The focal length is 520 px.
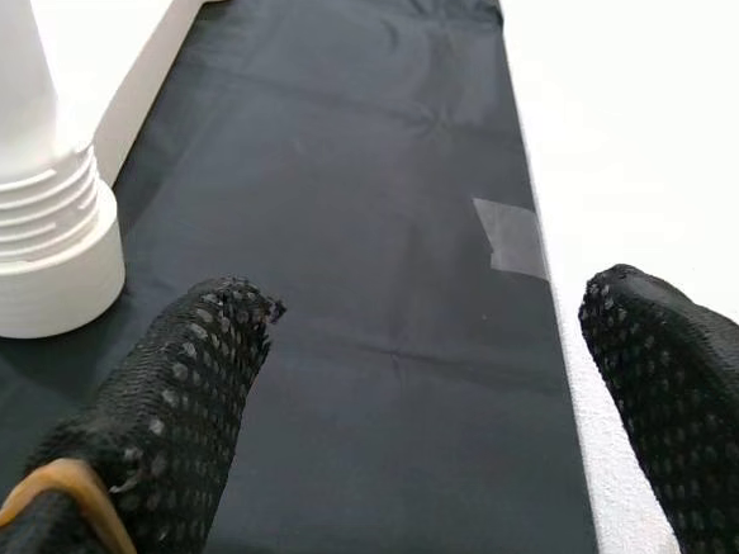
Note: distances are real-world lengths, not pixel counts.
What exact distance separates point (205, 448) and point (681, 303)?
71 millimetres

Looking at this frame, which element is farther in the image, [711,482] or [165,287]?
[165,287]

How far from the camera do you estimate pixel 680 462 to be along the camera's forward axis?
67 millimetres

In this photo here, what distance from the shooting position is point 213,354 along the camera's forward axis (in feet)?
0.244

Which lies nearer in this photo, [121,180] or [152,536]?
[152,536]

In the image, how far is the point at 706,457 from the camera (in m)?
0.063

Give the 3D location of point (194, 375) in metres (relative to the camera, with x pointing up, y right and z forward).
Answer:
(-0.013, -0.023, 0.068)

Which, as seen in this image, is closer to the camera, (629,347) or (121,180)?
(629,347)

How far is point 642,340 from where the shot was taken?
77 mm

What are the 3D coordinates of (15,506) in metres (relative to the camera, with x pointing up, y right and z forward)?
(-0.022, -0.034, 0.051)

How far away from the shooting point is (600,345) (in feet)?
0.295

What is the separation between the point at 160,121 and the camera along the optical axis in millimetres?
293

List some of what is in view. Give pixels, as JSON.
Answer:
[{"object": "upright leg", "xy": [38, 219]}]

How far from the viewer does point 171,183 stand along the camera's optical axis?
0.262 meters

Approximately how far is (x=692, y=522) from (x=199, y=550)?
0.065m

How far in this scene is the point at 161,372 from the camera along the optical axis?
0.206 ft

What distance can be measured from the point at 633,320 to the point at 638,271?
0.013 meters
